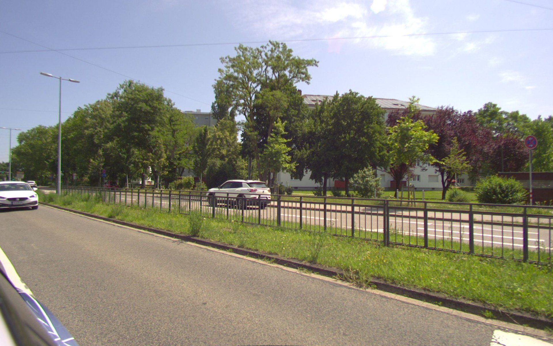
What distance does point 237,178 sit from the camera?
3419 cm

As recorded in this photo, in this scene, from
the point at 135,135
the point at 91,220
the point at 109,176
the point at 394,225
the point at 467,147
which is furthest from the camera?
the point at 109,176

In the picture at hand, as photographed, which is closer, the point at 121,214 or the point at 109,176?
the point at 121,214

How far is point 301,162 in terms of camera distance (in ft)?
92.4

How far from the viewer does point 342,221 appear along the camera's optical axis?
10.9m

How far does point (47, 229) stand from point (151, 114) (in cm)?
3659

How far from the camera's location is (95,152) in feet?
179

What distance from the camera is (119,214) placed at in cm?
1055

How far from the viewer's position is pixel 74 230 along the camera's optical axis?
341 inches

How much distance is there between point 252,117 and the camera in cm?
2941

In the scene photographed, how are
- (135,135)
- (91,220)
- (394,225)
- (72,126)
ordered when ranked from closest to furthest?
1. (394,225)
2. (91,220)
3. (135,135)
4. (72,126)

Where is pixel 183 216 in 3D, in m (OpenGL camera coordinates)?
(-3.17, -1.54, -10.20)

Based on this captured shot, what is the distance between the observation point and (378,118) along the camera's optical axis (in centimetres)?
2659

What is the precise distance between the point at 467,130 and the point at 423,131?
19.2 meters

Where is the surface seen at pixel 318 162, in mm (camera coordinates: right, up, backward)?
(4424, 847, -27160)

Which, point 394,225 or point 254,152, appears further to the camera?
point 254,152

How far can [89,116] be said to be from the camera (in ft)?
194

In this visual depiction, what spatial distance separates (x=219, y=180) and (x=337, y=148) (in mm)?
13523

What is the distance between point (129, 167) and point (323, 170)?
28.9 meters

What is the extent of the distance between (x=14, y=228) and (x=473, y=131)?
121 feet

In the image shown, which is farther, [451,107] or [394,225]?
[451,107]

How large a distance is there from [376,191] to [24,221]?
21.7m

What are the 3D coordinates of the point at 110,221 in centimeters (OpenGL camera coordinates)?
(-565, -169, -1005)
